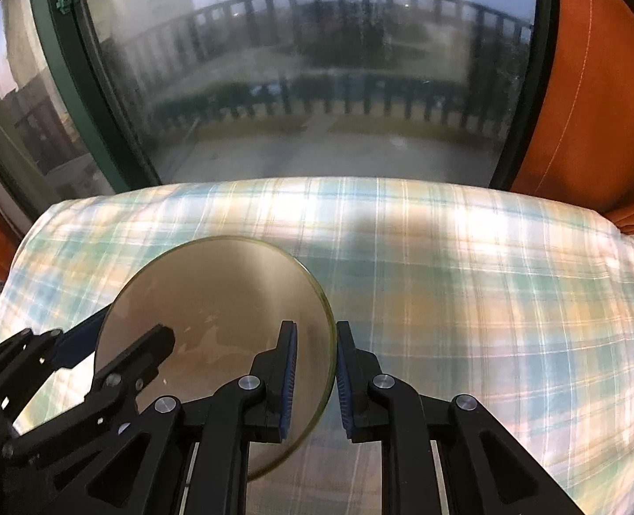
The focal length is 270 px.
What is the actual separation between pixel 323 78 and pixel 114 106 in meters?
0.399

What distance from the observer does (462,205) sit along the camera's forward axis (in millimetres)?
216

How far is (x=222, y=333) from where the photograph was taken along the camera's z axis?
16.3 centimetres

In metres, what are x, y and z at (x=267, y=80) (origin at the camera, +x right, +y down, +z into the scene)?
(-0.073, -0.267, 0.342)

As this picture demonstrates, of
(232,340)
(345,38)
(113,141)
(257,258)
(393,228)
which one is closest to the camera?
(257,258)

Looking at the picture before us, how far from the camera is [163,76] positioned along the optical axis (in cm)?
32.8

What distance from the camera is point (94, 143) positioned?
35.8cm

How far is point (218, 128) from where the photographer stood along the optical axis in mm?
421

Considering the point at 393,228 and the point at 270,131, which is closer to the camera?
the point at 393,228

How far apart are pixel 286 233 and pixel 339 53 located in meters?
0.277

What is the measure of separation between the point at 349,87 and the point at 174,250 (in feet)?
1.114

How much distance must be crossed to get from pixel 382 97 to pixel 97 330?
42.3 cm

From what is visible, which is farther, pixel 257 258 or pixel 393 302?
pixel 393 302

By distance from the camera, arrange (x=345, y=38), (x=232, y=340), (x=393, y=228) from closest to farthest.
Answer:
1. (x=232, y=340)
2. (x=393, y=228)
3. (x=345, y=38)

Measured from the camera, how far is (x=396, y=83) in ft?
1.051

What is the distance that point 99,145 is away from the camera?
0.364 m

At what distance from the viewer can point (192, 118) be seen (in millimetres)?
403

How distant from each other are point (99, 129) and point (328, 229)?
480 mm

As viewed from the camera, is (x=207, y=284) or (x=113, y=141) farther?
(x=113, y=141)

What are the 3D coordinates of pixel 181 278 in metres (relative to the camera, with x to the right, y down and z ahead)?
(-0.080, 0.012, 0.146)

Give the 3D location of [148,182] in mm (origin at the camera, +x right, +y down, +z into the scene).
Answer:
(-377, -171, 509)

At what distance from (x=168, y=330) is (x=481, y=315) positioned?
203 mm

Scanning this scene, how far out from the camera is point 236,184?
0.257 metres
